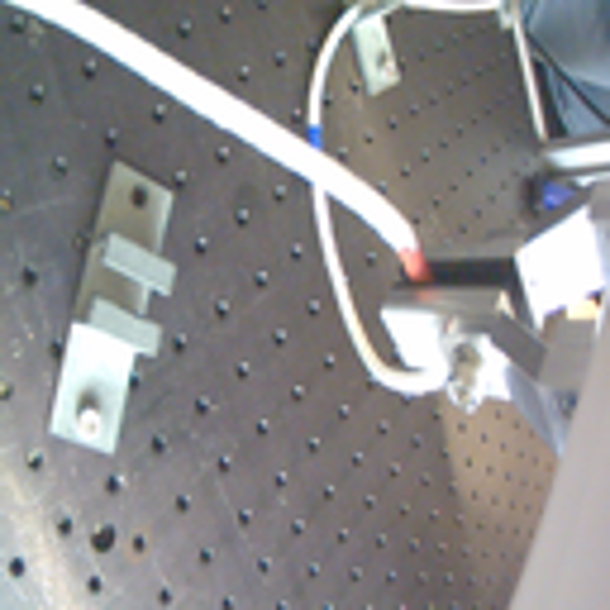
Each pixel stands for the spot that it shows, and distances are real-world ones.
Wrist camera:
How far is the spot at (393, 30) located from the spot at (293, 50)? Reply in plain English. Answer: Just about 95 millimeters.
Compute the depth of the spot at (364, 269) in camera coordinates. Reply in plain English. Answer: I'd estimate 313 millimeters.
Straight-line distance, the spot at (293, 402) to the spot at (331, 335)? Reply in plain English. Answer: roughly 39 millimeters
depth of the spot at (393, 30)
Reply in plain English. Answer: That's 332 millimeters.
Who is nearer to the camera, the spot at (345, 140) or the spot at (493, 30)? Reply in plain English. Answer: Closer: the spot at (345, 140)
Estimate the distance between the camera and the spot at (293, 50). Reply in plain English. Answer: It's roughly 277 millimeters from the lens.
